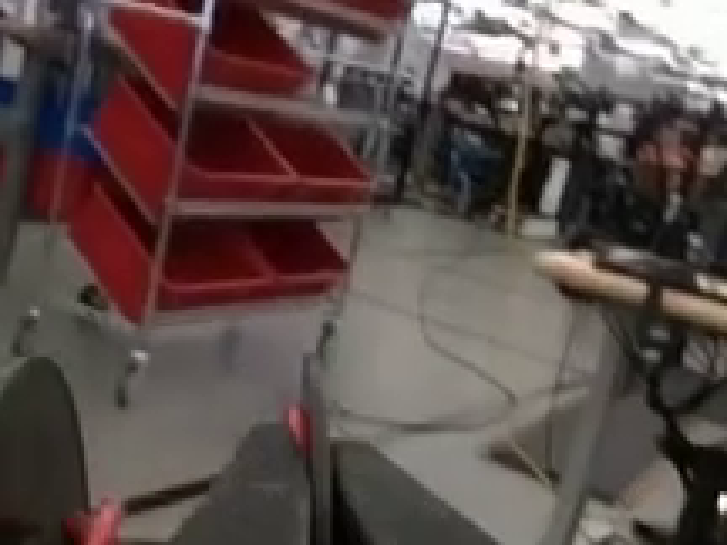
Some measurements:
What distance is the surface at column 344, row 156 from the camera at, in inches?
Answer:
154
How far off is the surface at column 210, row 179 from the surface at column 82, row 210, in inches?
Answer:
17
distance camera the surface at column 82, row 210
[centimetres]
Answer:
324
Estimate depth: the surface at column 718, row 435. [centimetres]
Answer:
249
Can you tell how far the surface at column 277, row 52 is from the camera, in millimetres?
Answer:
3391
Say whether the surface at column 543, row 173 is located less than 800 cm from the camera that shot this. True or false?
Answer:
True.
